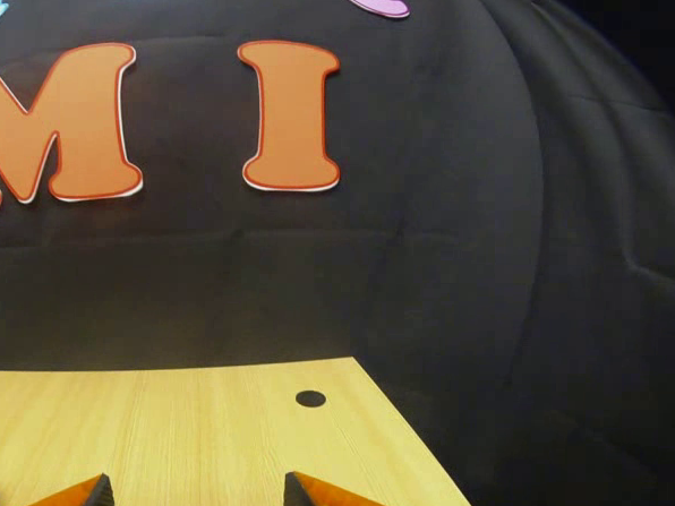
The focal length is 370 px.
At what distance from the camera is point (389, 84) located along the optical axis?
24.16 inches

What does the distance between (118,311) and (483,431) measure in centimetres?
85.5

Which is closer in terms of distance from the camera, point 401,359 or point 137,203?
point 137,203

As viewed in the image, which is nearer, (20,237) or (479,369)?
(20,237)

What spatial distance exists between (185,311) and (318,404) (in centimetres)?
30.7

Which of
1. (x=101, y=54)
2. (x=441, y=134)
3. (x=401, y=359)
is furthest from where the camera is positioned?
(x=401, y=359)

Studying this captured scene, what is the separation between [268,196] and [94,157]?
288mm

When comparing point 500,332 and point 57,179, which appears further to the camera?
point 500,332

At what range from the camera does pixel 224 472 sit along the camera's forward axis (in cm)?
38.4

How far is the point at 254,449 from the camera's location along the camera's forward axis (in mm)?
444

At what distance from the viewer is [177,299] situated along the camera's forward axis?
58.9 cm

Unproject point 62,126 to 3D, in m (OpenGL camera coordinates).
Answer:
(-0.381, 0.251, -0.416)

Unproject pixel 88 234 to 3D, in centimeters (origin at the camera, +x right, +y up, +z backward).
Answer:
(-39.0, 4.9, -49.0)

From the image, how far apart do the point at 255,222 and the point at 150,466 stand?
461 millimetres

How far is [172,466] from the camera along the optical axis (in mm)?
371

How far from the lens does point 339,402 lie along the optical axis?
1.985 ft

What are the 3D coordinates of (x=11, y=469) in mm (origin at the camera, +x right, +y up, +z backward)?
(-417, -332, -259)

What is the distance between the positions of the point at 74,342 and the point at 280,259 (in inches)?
17.11

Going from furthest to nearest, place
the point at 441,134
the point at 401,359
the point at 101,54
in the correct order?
1. the point at 401,359
2. the point at 441,134
3. the point at 101,54

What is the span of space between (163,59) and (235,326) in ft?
1.81

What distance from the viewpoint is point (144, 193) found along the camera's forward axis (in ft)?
1.67

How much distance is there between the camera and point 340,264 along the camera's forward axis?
0.69m

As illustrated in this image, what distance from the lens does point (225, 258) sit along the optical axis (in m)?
0.60
